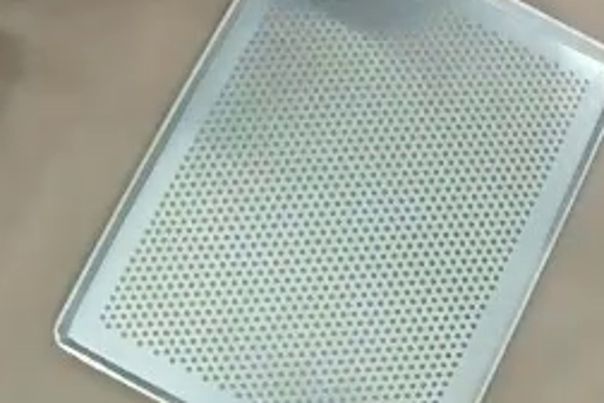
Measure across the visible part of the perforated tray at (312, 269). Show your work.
Physical span: about 30.7 cm
Edges: (167, 117), (525, 296)
Span in pixels = sqrt((525 - 167)^2 + (296 - 117)^2) = 400 px
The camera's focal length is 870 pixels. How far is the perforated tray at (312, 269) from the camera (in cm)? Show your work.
Distance = focal length * physical span / span in pixels = 870 * 30.7 / 400 = 66.8 cm
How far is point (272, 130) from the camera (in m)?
0.663
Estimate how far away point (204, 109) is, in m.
0.665
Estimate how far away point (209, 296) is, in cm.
64.7
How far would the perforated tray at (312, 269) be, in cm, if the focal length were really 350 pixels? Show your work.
Distance = focal length * physical span / span in pixels = 350 * 30.7 / 400 = 26.9 cm
